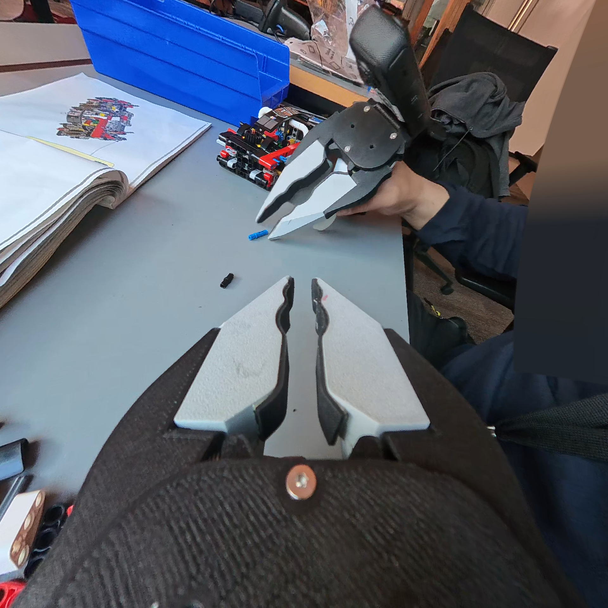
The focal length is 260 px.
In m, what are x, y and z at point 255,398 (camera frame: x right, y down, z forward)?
(-0.013, 0.026, 0.070)

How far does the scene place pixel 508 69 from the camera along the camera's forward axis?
1.038 m

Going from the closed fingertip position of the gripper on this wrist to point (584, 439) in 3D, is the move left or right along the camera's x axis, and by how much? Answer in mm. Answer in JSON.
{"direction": "right", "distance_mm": 175}

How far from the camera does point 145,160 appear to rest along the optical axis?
29.3cm

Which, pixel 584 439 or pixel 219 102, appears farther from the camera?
pixel 219 102

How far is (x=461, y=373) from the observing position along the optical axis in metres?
0.274

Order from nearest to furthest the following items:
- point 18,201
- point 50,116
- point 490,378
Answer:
point 18,201
point 490,378
point 50,116

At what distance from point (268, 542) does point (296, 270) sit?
0.227 m

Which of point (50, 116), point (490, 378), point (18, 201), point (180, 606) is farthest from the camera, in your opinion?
point (50, 116)

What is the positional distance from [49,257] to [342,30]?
0.876 meters

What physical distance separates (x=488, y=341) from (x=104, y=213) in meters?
0.414

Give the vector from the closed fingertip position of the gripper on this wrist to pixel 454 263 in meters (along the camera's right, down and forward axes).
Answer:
(0.228, -0.045, 0.232)

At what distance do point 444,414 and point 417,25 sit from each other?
19.720ft

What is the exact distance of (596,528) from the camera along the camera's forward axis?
145mm

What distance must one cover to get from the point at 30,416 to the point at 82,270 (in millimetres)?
105

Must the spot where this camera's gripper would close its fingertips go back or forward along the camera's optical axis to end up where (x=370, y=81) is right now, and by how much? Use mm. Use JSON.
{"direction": "forward", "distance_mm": 42}

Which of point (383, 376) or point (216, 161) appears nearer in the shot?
point (383, 376)

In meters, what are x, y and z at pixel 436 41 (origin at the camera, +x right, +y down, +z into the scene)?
(1.404, -2.780, 2.703)

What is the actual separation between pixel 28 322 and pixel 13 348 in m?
0.018

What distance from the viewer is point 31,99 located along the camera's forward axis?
0.308 meters

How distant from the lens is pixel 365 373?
7.7 cm

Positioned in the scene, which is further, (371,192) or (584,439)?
(371,192)

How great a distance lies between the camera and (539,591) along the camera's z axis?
0.039 meters

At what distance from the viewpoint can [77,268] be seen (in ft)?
0.626

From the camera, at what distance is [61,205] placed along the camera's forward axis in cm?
18.5

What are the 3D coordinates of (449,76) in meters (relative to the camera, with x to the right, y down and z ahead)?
(0.586, -0.917, 1.030)

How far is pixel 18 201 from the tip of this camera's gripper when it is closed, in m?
0.213
